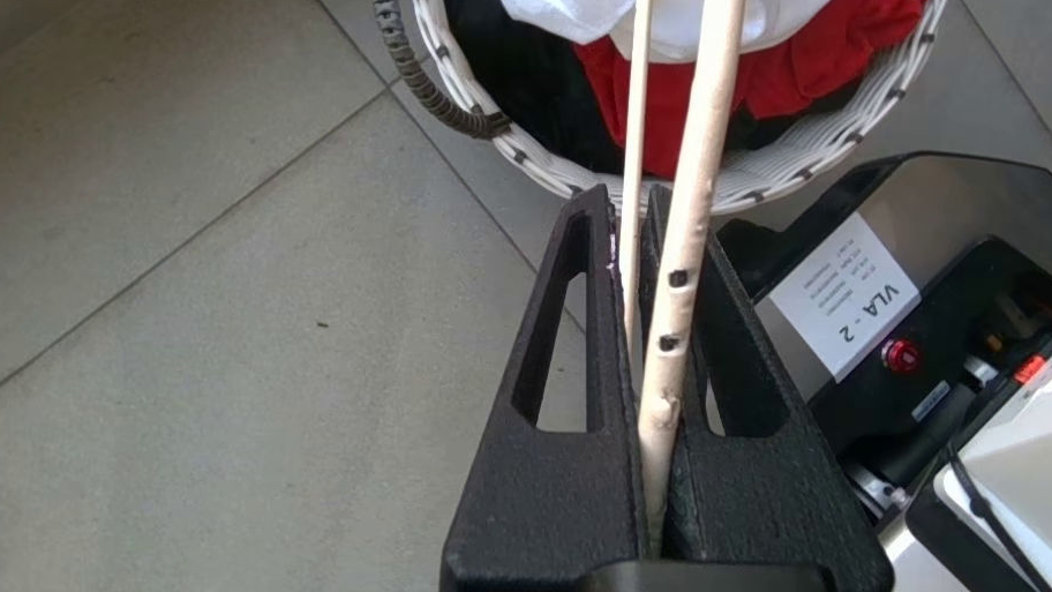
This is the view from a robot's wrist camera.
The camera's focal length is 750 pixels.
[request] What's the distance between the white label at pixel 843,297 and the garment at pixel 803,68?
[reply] Roughly 212 mm.
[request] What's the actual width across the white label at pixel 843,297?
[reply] I'd put it at 103 mm.
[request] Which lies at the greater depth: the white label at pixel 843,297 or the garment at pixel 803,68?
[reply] Farther: the white label
